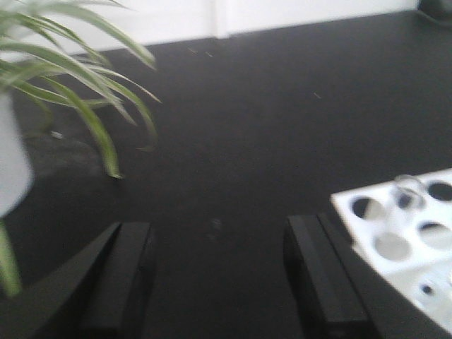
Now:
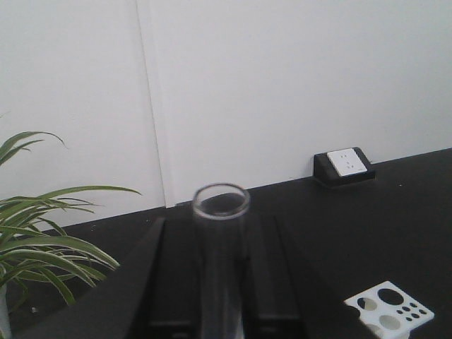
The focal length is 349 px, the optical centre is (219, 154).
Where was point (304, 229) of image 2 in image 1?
[400, 72]
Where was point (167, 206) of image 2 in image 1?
[219, 37]
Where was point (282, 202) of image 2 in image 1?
[371, 37]
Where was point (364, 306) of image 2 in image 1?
out of view
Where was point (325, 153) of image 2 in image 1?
out of view
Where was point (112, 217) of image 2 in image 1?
[150, 43]
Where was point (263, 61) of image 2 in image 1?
out of view
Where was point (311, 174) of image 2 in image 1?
[413, 6]
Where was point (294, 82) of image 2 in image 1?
out of view
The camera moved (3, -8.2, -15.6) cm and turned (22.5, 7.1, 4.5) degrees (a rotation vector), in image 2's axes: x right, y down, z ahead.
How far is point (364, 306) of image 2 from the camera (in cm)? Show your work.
Match in image 1: out of view, so can't triangulate
Depth ≈ 44.4 cm
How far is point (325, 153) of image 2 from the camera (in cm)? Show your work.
Match in image 1: out of view, so can't triangulate
Depth ≈ 100.0 cm
